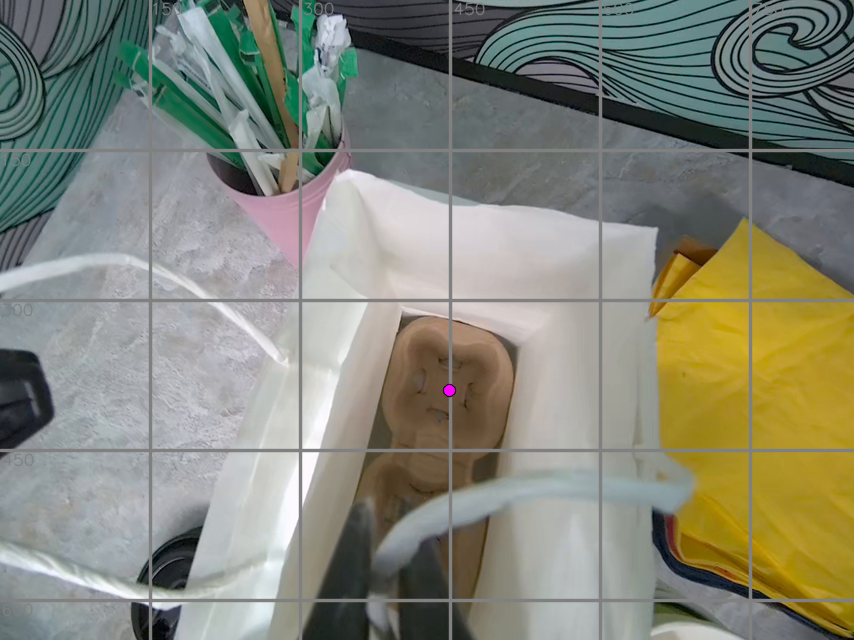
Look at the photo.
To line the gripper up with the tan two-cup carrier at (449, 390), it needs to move 0.062 meters to the right.
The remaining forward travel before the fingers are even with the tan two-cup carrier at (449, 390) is 0.215 meters.
